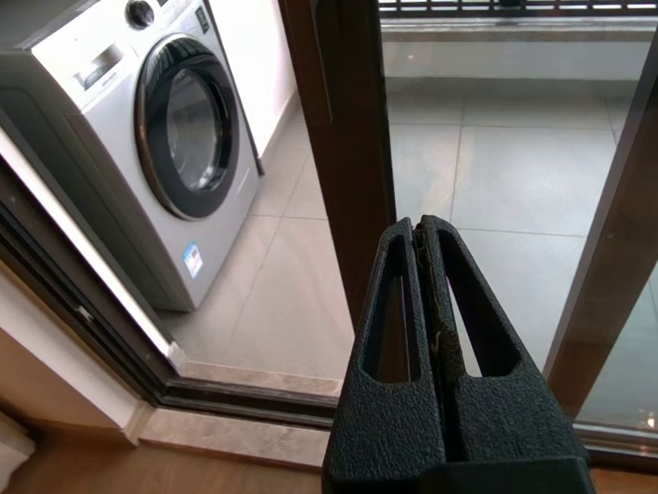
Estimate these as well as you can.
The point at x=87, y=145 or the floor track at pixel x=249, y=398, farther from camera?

the floor track at pixel x=249, y=398

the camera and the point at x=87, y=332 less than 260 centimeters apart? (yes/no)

yes

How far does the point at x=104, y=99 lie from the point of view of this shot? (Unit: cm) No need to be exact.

110 centimeters

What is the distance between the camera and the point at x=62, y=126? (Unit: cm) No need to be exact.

108 centimeters

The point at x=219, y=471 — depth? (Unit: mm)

1225 millimeters

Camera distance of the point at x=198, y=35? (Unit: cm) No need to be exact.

140 centimeters

